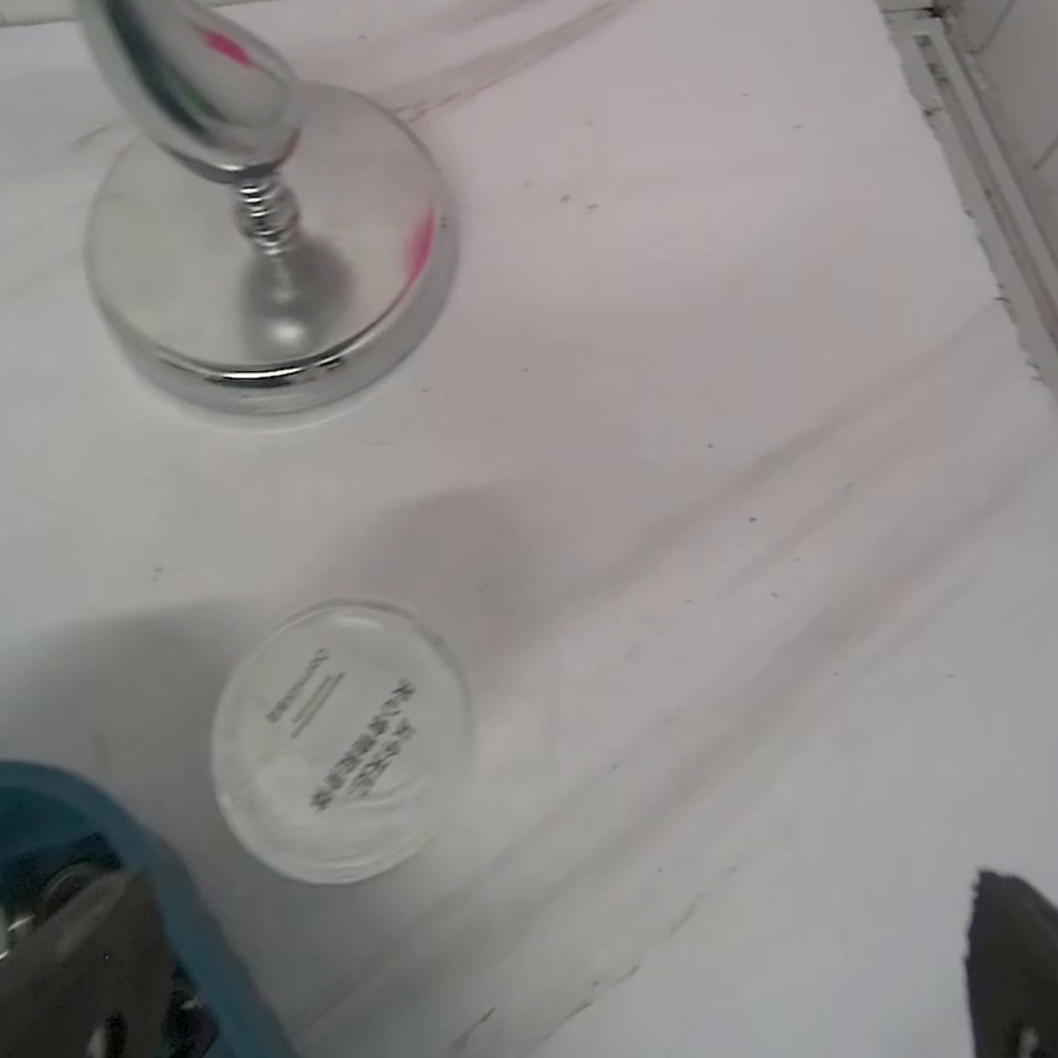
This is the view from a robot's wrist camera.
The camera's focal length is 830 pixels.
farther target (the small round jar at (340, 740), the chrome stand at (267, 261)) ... chrome stand
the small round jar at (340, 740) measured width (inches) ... 2.7
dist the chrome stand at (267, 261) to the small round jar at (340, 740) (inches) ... 7.3
